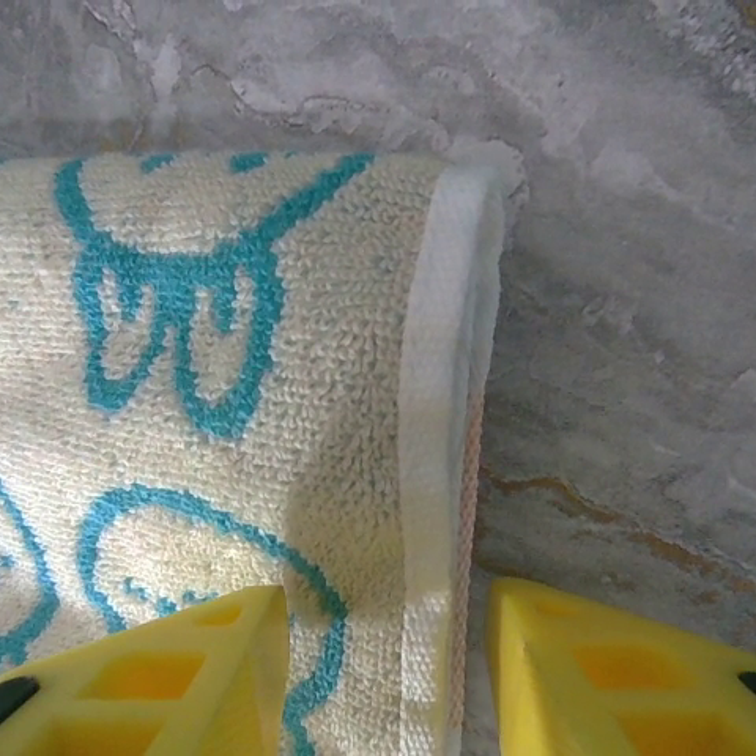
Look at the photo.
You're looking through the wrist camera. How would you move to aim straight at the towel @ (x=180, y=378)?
left: 3.0 centimetres, then up: 3.3 centimetres

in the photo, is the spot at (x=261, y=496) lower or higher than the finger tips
higher

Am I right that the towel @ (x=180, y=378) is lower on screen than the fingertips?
no

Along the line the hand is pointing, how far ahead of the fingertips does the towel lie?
1.3 centimetres

